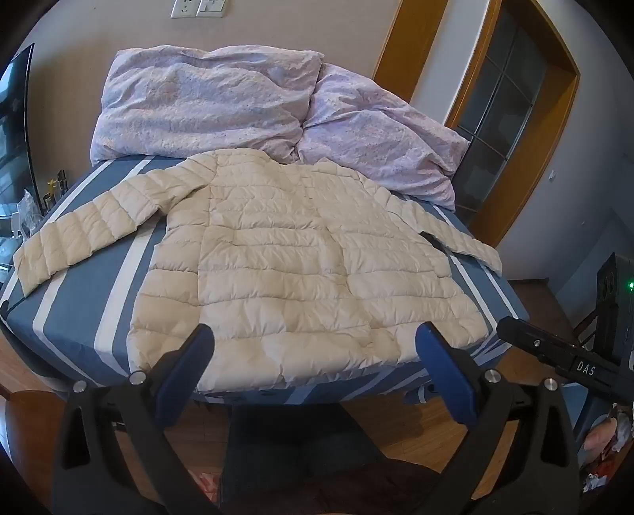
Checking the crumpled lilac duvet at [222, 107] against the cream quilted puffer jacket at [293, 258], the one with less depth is the cream quilted puffer jacket.
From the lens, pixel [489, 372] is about 64 millimeters away.
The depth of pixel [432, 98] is 688 millimeters.
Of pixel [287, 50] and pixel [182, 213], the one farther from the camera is pixel [287, 50].
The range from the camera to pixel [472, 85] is 627 millimeters.
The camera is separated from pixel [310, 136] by 633 millimeters.
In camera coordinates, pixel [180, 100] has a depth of 470 millimeters.
